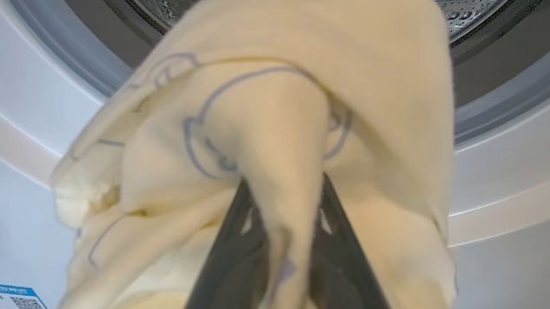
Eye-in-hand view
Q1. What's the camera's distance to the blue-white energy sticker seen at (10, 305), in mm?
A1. 434

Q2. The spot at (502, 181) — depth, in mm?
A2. 277

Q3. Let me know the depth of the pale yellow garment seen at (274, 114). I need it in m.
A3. 0.087

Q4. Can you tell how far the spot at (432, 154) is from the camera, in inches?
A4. 4.6

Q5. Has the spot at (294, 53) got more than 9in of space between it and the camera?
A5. No

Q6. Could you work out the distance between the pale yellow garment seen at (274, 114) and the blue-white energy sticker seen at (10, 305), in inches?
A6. 18.1

